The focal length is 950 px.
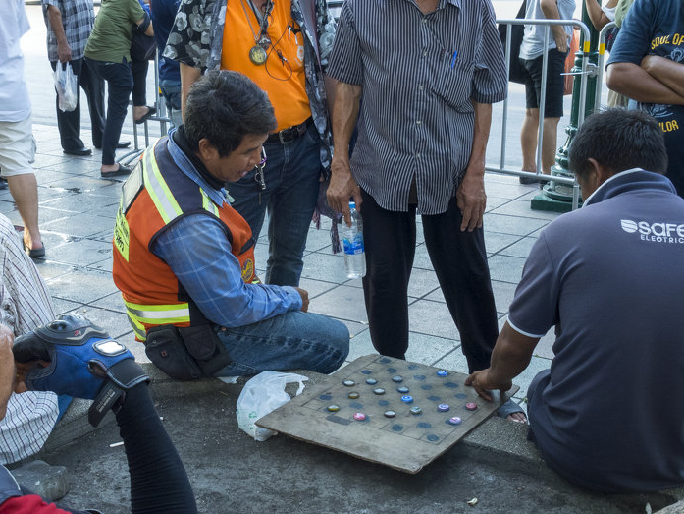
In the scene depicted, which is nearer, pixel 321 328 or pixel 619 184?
pixel 619 184

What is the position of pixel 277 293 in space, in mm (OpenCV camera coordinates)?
(-247, 139, 3608)

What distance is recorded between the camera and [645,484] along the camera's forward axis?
2819mm

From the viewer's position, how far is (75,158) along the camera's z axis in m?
8.87

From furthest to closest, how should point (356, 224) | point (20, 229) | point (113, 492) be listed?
point (20, 229) → point (356, 224) → point (113, 492)

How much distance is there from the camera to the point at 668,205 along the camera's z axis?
2738mm

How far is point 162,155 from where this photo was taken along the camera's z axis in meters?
3.40

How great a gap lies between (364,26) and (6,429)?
202 cm

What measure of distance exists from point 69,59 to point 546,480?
6.65 metres

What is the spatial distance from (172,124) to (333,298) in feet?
8.43

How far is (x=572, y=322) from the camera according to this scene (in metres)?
2.75

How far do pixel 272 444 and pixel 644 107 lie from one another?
1986mm

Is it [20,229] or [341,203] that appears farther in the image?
[20,229]

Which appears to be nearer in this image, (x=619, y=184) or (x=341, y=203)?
(x=619, y=184)

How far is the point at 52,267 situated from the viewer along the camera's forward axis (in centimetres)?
585

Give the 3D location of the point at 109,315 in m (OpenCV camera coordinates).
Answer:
(-1.27, 0.32, 5.12)

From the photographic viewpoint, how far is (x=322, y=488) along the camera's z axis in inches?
122

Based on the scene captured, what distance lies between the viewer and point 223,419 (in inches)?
141

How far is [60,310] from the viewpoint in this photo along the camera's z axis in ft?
16.7

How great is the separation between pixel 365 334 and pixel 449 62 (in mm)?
1645

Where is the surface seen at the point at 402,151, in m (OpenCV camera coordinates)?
(0.24, -0.41, 3.78)

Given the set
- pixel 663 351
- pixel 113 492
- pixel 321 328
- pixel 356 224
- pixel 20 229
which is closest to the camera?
pixel 663 351

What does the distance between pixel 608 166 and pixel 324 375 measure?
1387 mm
